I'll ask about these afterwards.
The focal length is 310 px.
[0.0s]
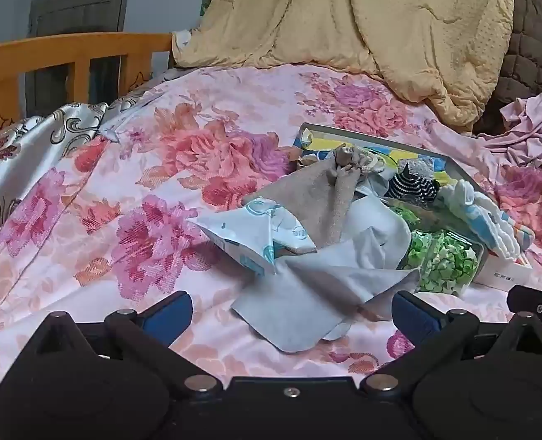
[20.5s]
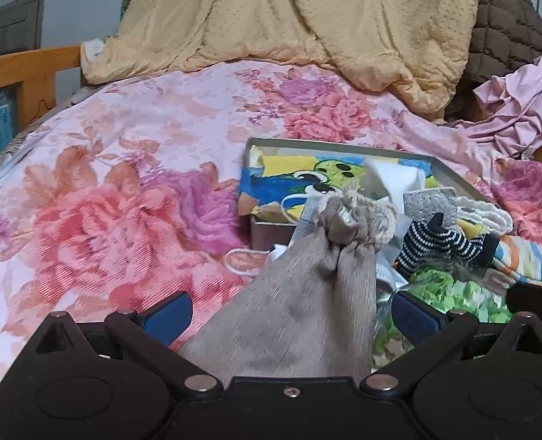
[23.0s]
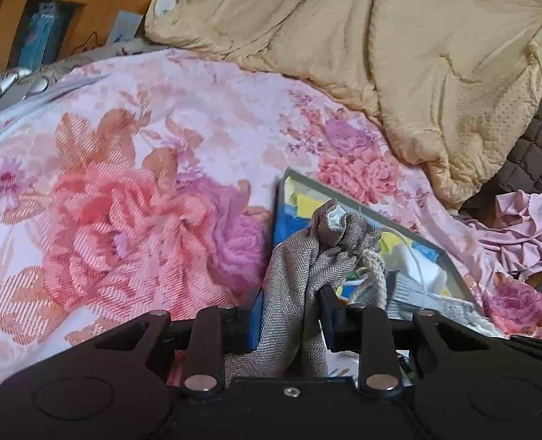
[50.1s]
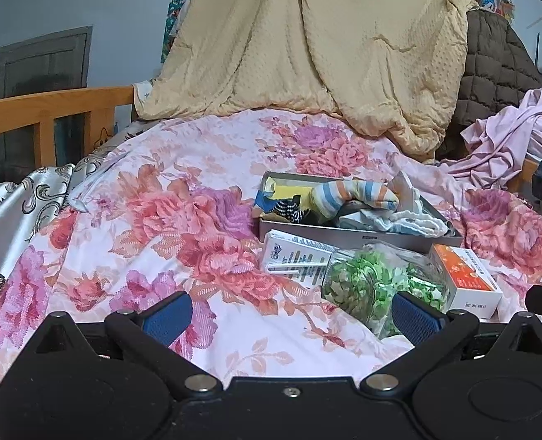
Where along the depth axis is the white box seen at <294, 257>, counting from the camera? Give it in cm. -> 36.7 centimeters.
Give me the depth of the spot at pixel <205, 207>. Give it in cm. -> 43.0 centimeters.
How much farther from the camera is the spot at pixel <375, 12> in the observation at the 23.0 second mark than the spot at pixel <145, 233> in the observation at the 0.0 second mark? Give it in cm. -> 56.0 centimeters.
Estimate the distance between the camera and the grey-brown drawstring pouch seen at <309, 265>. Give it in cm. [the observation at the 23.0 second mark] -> 15.5 centimeters.
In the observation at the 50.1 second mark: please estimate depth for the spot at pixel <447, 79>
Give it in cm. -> 83.1 centimeters.
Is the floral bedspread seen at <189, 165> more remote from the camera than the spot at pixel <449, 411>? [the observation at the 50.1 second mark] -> Yep.
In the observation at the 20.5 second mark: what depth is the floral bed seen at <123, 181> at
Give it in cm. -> 28.6 centimeters.
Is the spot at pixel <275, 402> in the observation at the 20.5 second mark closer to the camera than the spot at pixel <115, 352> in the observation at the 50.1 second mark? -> Yep.
